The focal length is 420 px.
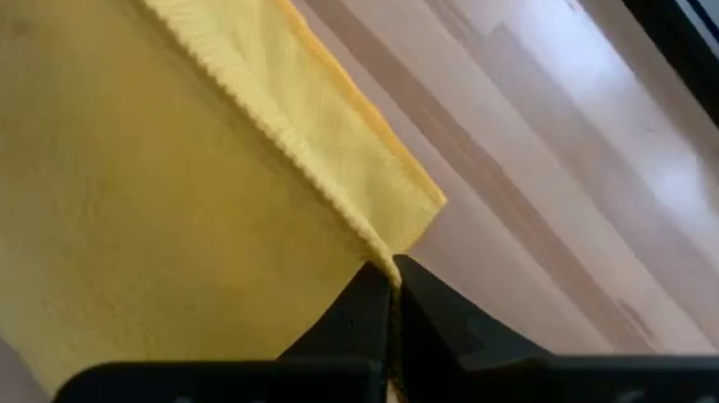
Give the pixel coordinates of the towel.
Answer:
[378, 247]

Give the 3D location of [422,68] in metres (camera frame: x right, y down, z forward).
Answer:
(0.026, -0.055, 0.172)

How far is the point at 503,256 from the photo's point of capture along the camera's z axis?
17.9cm

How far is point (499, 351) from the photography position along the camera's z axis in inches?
2.37

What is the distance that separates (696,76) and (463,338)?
247 mm

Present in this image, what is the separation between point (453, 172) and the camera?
0.17 metres

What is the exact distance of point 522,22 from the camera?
0.19 meters

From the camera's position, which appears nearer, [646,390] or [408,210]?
[646,390]

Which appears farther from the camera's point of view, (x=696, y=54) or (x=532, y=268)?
(x=696, y=54)

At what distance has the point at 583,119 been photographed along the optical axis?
0.20 m

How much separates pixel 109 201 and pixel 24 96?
4.0 cm

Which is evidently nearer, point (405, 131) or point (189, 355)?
point (189, 355)

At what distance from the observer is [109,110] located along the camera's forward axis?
5.28 inches

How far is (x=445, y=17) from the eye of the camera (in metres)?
0.18

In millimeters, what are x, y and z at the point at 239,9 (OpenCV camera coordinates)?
(-44, -70, 151)

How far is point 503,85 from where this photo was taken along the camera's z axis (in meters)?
0.18

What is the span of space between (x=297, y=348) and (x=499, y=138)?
148mm

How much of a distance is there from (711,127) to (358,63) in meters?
0.20
